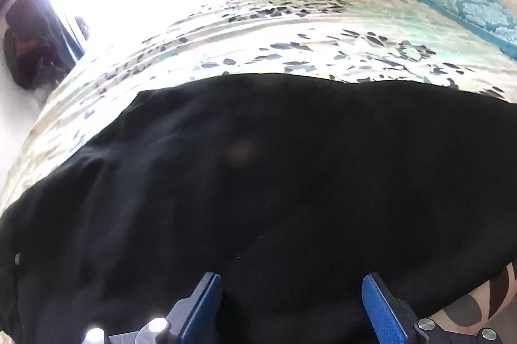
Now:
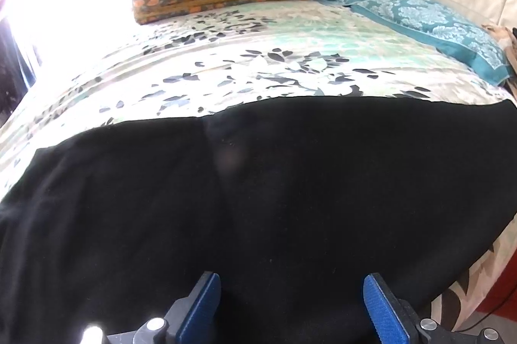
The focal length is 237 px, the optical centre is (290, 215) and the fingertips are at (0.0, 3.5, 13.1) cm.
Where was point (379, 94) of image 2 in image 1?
[469, 90]
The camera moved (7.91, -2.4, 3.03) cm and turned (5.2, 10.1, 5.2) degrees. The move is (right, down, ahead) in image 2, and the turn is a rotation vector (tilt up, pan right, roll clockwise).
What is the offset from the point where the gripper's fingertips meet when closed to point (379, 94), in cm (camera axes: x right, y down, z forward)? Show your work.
Match in image 1: (469, 90)
Lens distortion: too large to triangulate
Depth by eye ≈ 23.7 cm
Right of the camera ≈ 10.4 cm
Down from the camera ≈ -14.2 cm
From the fingertips = (right, down, depth) - fingertips = (10.4, -14.2, 23.7) - (0.0, 3.5, 13.1) = (10.4, -17.7, 10.6) cm
Between the fingers? no
